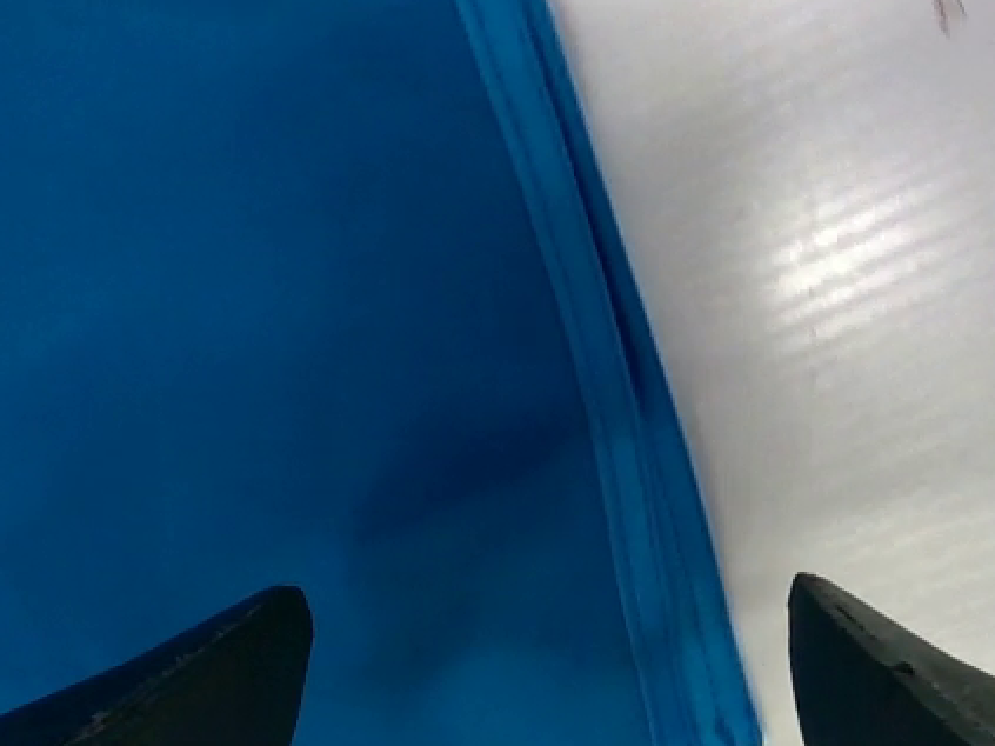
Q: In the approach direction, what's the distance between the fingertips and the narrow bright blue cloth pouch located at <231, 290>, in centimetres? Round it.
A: 4 cm from the fingertips.
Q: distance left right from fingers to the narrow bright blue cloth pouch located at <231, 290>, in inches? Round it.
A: Roughly 2 in to the left for the narrow bright blue cloth pouch located at <231, 290>.
